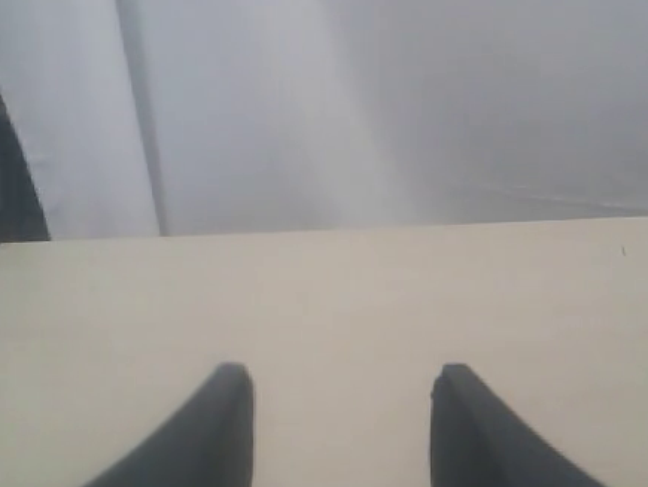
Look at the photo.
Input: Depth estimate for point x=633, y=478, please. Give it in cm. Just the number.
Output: 39.1
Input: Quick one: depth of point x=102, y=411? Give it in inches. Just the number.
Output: 18.4
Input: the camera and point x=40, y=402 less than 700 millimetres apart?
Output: Yes
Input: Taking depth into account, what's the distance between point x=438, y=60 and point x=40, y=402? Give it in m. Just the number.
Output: 0.444
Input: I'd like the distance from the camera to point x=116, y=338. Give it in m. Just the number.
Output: 0.543
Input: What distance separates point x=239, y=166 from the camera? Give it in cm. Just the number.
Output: 71.2
